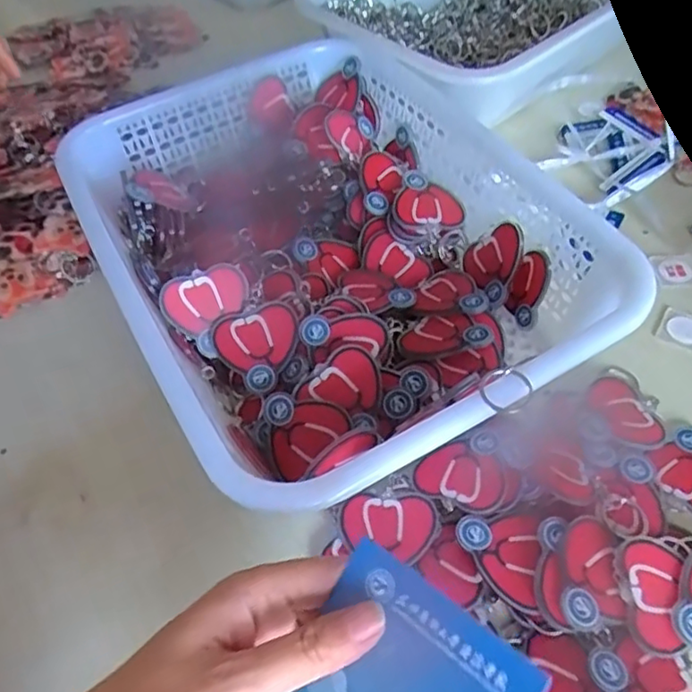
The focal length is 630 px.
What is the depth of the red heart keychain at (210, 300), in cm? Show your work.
Opposite edges: (166, 319), (243, 272)
True span: about 5.5 cm
Apparent span = sqrt((243 - 166)^2 + (319 - 272)^2) = 90 px
Depth = focal length * true span / apparent span = 630 * 5.5 / 90 = 38.5 cm
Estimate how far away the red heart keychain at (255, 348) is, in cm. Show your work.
Opposite edges: (265, 303), (265, 394)
True span: about 5.6 cm
Apparent span = 394 - 303 = 91 px
Depth = focal length * true span / apparent span = 630 * 5.6 / 91 = 38.8 cm
